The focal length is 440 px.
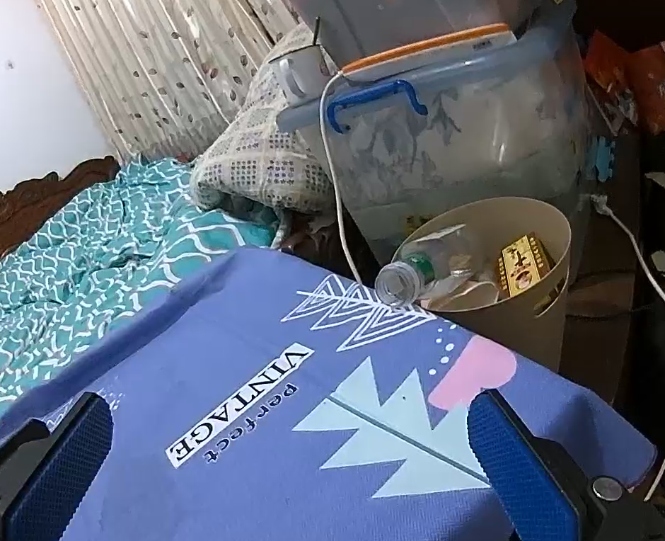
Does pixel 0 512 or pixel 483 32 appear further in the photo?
pixel 483 32

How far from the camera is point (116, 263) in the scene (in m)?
1.272

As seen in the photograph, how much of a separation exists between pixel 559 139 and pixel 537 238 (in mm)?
150

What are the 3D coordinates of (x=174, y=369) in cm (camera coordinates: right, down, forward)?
(-19.5, 12.3, 50.7)

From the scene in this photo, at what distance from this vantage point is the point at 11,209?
74.02 inches

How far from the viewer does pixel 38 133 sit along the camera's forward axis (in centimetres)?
201.0

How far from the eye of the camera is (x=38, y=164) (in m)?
2.024

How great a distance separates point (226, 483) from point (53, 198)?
2.333 metres

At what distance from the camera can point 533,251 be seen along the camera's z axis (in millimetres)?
460

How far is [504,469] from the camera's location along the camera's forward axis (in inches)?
3.89

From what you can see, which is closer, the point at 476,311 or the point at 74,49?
the point at 476,311

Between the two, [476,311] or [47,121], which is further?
[47,121]

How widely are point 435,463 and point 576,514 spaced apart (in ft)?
0.639

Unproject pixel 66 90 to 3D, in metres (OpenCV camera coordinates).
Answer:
(-1.569, -1.104, 2.108)

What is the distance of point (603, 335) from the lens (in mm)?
518

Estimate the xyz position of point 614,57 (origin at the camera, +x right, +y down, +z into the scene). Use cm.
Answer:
(79.7, -58.6, 91.8)

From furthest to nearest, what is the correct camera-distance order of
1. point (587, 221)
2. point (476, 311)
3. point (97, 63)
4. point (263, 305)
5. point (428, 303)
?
point (97, 63)
point (587, 221)
point (263, 305)
point (428, 303)
point (476, 311)

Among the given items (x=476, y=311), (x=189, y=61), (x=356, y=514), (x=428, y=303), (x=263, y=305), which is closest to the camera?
(x=356, y=514)

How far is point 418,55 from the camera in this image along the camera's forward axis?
1.611ft

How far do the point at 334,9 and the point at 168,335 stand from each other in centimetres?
55.7

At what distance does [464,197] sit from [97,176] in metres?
2.302

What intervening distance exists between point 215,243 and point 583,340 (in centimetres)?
70.4

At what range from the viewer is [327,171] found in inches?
29.96
